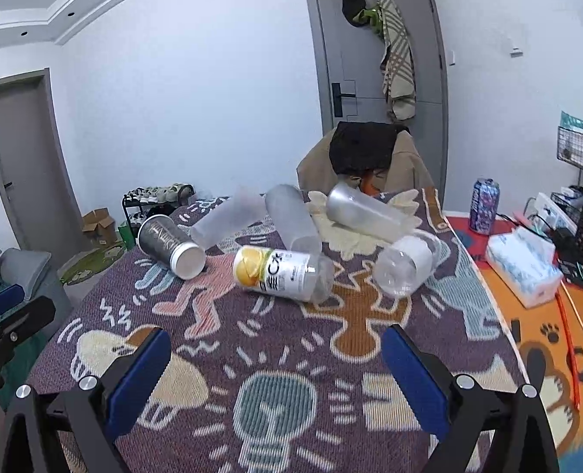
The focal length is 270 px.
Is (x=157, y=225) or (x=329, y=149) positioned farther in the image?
(x=329, y=149)

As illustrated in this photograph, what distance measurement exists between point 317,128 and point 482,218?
1.448 metres

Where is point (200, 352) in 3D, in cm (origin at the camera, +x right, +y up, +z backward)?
(-10.8, -13.8, -28.1)

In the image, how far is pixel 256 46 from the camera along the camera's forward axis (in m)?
1.474

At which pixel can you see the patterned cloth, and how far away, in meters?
[275, 422], 0.204 meters

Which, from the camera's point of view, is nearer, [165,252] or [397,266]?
[397,266]

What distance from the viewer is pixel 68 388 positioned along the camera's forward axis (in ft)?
0.687

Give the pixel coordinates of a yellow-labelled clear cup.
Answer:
(282, 273)

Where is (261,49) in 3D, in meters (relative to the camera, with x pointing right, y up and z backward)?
(-0.180, 1.281, -1.481)

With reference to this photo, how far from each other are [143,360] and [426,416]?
0.333ft

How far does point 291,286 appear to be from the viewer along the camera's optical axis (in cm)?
32.9

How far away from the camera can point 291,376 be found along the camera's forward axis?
0.826 feet

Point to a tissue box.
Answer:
[525,266]

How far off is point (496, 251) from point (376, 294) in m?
0.242

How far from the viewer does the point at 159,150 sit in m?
1.902

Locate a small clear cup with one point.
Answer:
(403, 268)

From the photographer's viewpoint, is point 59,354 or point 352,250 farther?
point 352,250

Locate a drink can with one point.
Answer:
[484, 205]

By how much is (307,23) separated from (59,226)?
2854 millimetres

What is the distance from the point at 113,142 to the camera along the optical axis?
1898mm

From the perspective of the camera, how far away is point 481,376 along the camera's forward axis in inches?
8.05

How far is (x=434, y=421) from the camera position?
60 mm
